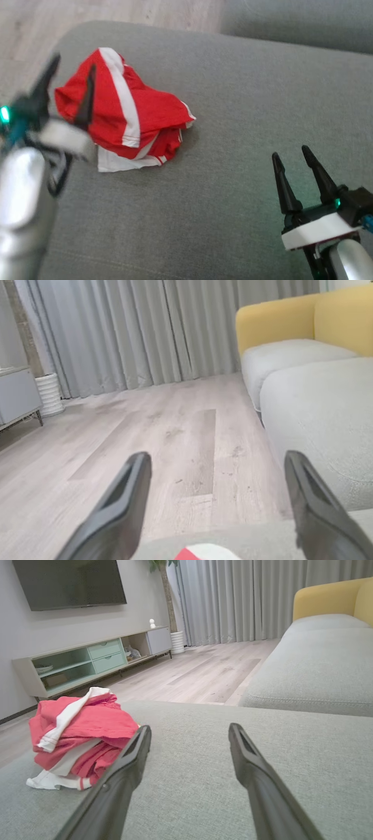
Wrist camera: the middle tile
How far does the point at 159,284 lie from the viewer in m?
3.471

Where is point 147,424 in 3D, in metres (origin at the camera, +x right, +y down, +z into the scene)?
(-0.262, 0.031, 2.356)

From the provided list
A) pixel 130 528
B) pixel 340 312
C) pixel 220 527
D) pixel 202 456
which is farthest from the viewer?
pixel 340 312

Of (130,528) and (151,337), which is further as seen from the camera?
(151,337)

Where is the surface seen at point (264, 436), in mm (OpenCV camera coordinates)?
(407, 86, 1704)

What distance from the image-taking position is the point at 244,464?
1.441m

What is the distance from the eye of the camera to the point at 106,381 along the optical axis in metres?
3.775

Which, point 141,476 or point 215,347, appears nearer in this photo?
point 141,476

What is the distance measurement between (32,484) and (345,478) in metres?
1.552

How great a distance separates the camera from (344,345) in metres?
1.951

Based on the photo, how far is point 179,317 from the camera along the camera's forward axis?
11.637ft

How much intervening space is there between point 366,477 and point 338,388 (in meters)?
0.504

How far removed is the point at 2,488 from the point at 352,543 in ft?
6.395

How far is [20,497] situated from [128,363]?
7.700 ft

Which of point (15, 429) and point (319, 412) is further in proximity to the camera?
point (15, 429)

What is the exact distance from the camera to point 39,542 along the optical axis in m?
1.193

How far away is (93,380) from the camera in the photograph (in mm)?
3779

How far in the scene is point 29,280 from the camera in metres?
3.538

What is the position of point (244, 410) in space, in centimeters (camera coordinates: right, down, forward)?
(39.0, -5.8, 220.1)

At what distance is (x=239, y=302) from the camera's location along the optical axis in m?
3.461

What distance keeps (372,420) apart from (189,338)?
3031 mm

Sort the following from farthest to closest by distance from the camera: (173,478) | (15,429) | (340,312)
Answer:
(15,429)
(340,312)
(173,478)

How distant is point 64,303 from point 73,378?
76.9 centimetres
